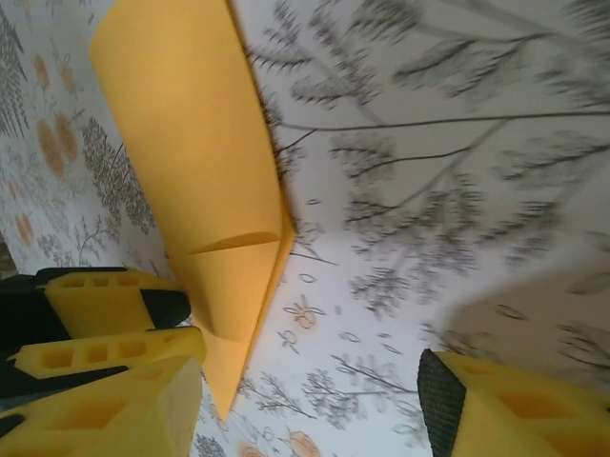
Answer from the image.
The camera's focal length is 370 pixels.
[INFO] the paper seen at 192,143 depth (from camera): 13.6 centimeters
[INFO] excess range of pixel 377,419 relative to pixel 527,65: 5.7 centimeters
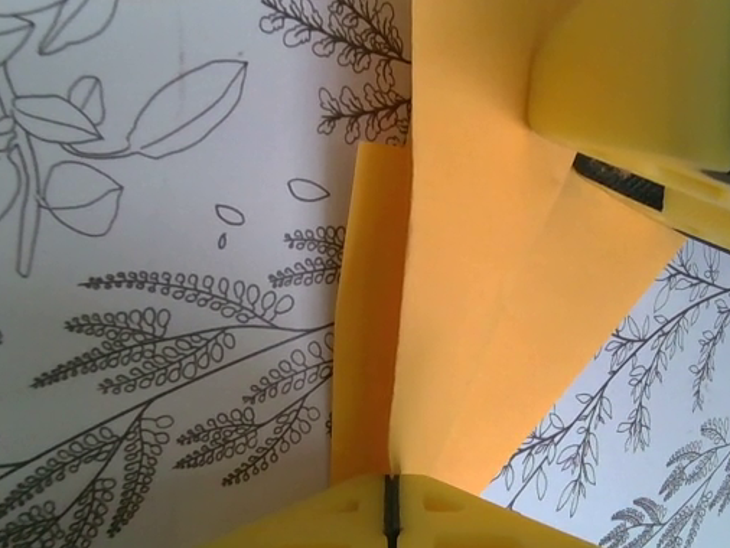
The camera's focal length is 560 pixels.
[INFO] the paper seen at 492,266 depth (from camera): 10.2 centimeters
